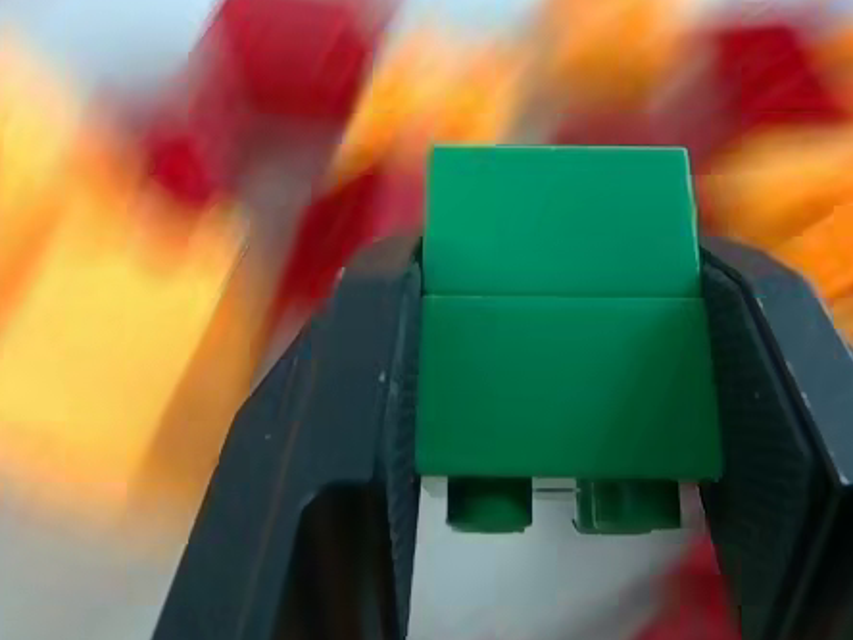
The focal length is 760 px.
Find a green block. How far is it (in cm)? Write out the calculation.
Position in the image: (561, 350)
Edges: (567, 477), (571, 148)
Size in pixels = √((571 − 567)² + (477 − 148)²) = 329 px
Real size ≈ 3.7 cm
Depth = focal length × real size ÷ size in pixels = 760 × 3.7 ÷ 329 = 8.5 cm
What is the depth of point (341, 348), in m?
0.07
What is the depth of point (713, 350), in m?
0.08
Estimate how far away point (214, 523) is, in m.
0.06
